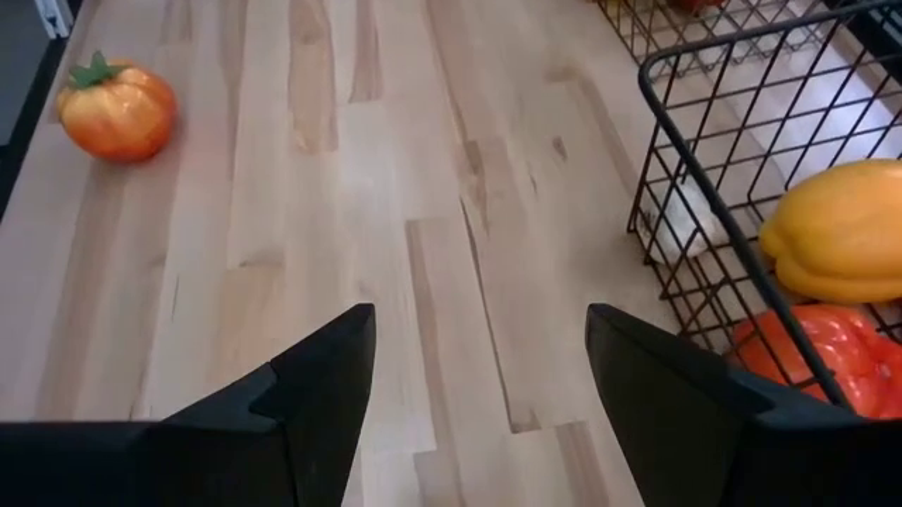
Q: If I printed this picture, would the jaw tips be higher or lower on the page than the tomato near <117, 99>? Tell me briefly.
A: The jaw tips are lower in the picture.
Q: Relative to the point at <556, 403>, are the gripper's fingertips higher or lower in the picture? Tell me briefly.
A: In the picture, the gripper's fingertips appear higher than the point at <556, 403>.
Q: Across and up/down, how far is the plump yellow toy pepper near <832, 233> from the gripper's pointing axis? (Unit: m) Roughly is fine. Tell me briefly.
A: Shift 0.19 meters right and 0.02 meters down.
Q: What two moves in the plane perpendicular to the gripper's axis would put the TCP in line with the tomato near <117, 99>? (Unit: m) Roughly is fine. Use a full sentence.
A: It's 0.26 meters left and 0.04 meters up in the gripper's frame.
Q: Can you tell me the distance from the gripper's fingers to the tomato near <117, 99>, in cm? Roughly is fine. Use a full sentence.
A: Measured from the fingertips, the tomato near <117, 99> is 37 centimeters away.
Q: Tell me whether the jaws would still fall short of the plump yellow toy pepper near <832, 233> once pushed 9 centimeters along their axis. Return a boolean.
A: True
